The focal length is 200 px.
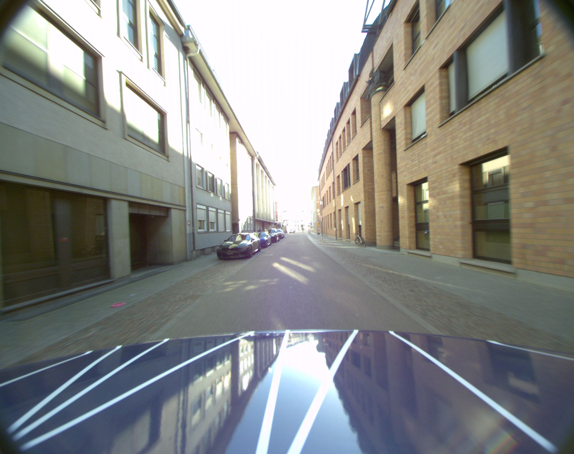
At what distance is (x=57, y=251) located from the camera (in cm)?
498

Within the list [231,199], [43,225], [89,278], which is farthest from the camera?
[231,199]

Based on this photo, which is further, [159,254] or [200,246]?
[200,246]

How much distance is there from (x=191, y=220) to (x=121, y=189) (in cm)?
434

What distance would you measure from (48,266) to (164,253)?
4245 millimetres

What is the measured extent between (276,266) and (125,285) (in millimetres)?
5335

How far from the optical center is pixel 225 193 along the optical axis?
16.7 meters

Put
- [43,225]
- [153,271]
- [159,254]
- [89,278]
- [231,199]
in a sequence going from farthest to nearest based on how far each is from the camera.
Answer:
1. [231,199]
2. [159,254]
3. [153,271]
4. [89,278]
5. [43,225]

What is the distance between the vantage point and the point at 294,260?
1027cm

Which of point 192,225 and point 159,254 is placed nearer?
point 159,254

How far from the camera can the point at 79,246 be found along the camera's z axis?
19.1ft

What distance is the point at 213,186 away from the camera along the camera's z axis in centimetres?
1431

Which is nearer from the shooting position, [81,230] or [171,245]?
[81,230]

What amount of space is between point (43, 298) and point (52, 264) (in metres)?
0.94

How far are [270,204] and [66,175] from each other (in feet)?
122

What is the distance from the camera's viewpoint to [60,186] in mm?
5002

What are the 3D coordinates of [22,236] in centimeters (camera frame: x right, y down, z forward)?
(-608, 17, 461)

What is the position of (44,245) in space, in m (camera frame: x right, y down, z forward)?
(-6.06, 0.39, 5.02)

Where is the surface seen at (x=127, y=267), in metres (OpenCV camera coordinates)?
(-5.46, 1.29, 6.83)

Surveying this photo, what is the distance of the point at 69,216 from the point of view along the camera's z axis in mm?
5605

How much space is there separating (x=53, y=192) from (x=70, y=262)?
196 centimetres

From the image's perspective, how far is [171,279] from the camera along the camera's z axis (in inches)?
293

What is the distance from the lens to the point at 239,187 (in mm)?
20839
